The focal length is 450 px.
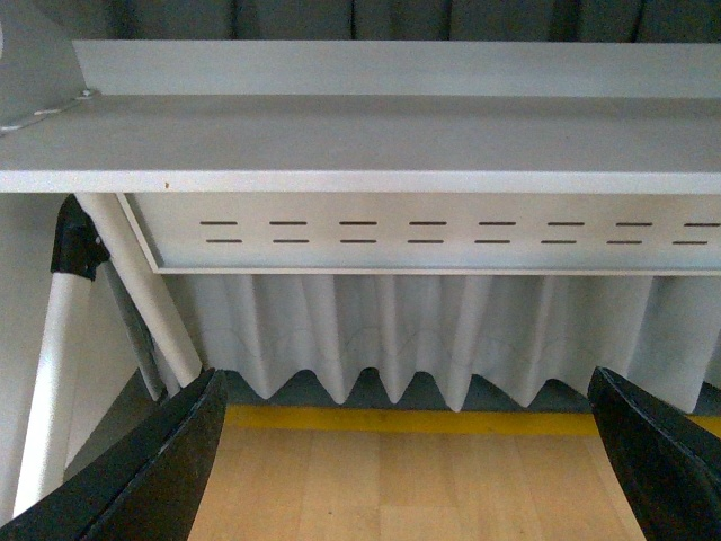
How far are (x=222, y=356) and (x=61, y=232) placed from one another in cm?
34.3

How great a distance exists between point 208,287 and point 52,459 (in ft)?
0.997

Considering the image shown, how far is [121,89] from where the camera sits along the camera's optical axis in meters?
0.528

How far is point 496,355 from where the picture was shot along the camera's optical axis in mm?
782

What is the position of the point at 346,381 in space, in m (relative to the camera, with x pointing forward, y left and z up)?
(0.765, 0.023, -0.177)

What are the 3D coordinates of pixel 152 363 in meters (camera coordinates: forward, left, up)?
(0.734, 0.340, -0.142)

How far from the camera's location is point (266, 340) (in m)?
0.733

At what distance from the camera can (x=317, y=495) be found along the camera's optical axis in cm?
68.0

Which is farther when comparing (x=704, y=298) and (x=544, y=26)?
(x=704, y=298)

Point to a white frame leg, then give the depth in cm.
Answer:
[141,287], 56.1 cm

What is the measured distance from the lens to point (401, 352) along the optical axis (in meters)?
0.720

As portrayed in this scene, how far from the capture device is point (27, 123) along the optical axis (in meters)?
0.411

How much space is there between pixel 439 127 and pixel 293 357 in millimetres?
482

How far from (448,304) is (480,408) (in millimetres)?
252

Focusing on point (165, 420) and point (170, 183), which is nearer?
point (165, 420)

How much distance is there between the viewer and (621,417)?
0.286ft

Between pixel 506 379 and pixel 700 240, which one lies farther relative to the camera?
pixel 506 379

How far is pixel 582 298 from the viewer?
2.234ft
